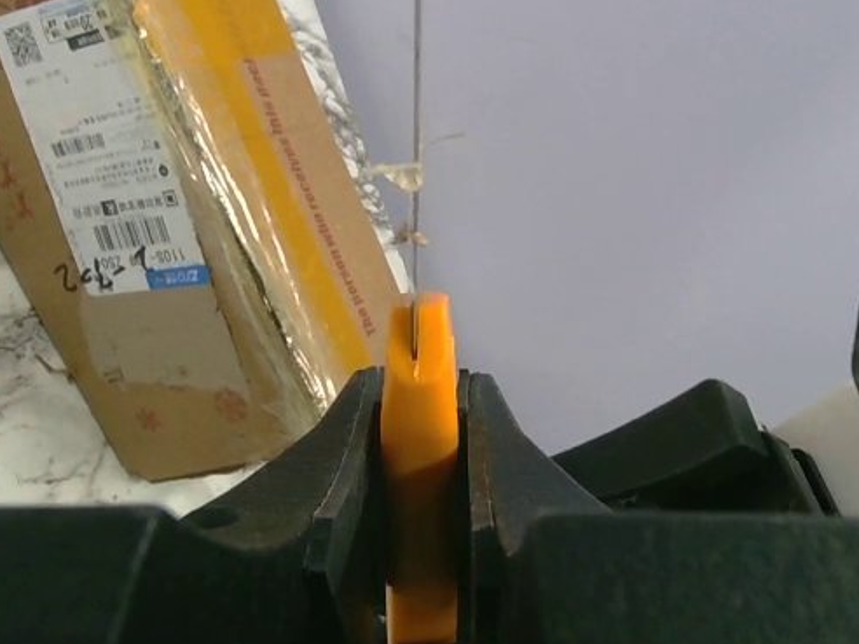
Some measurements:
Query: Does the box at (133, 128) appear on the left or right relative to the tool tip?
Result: From what I can see, left.
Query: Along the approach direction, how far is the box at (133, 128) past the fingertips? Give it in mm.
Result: 166 millimeters from the fingertips.
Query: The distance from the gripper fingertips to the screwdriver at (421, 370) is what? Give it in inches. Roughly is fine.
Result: I'd put it at 2 inches.
